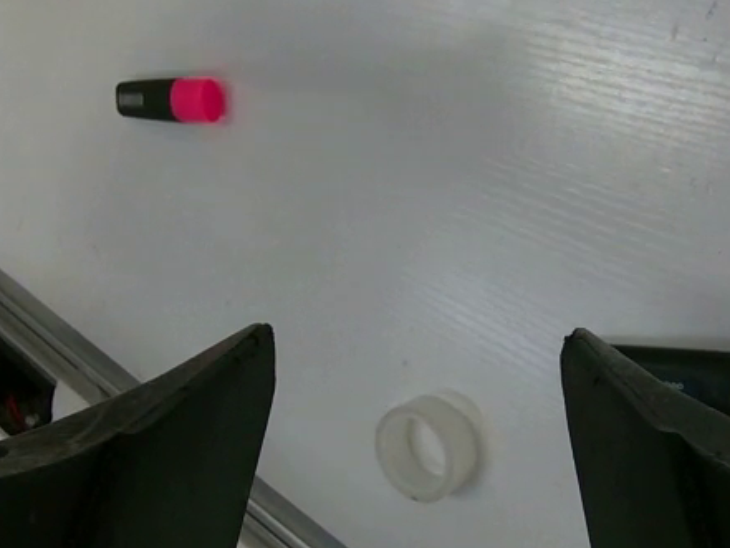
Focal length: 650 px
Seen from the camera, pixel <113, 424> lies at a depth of 93 millimeters.
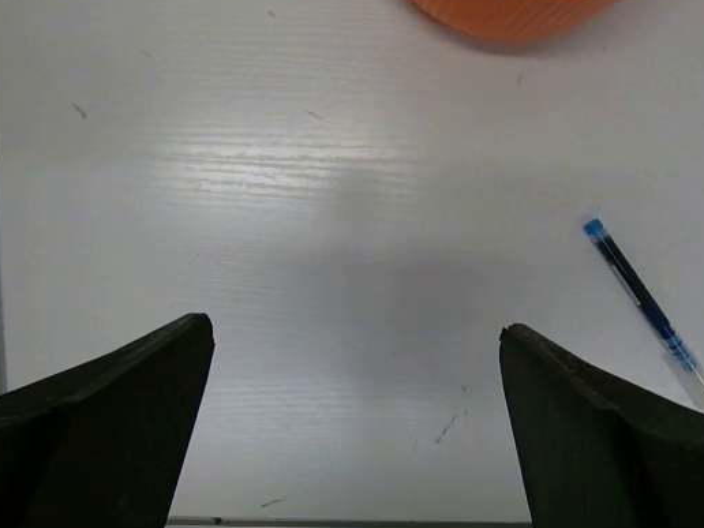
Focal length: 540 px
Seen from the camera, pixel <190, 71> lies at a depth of 295 millimeters.
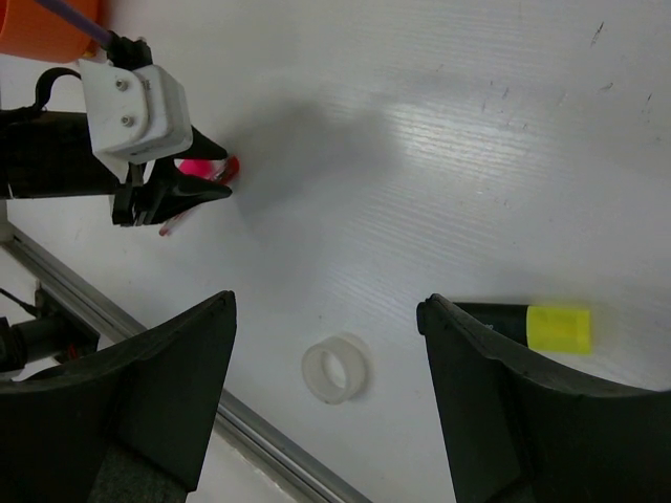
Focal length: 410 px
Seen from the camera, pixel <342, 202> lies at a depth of 321 millimeters.
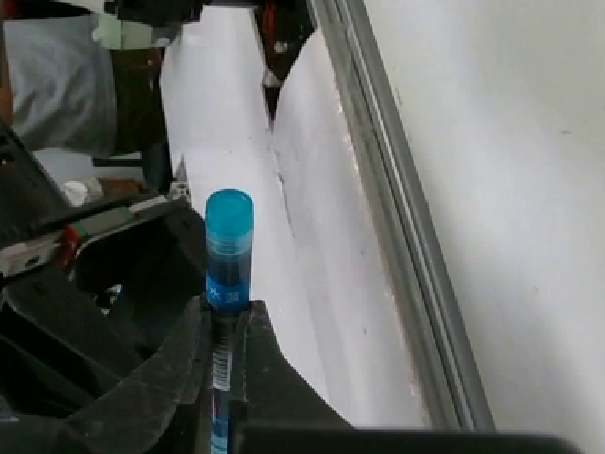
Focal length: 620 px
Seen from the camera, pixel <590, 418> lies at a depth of 272 millimeters.
